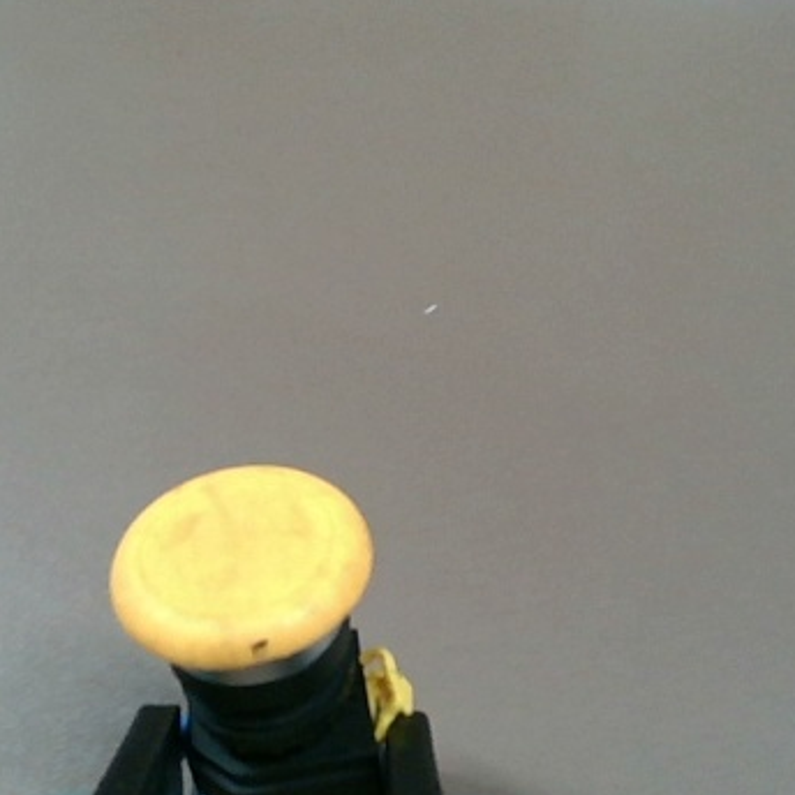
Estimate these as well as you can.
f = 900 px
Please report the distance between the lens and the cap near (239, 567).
Around 12.3cm

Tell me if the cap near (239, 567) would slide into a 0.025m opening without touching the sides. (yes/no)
No

